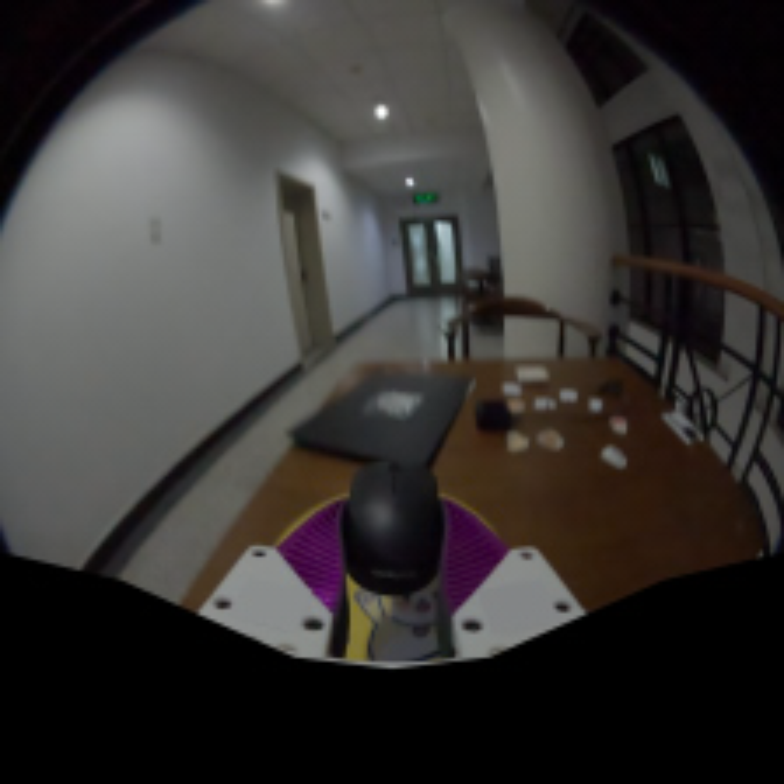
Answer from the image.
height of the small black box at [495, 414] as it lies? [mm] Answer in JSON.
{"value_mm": 36}

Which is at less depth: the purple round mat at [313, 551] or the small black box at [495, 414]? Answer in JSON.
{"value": "purple round mat"}

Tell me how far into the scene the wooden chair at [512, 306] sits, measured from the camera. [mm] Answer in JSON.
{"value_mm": 1295}

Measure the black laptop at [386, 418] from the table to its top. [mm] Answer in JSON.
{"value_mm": 16}

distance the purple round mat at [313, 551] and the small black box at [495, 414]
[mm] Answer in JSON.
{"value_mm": 380}

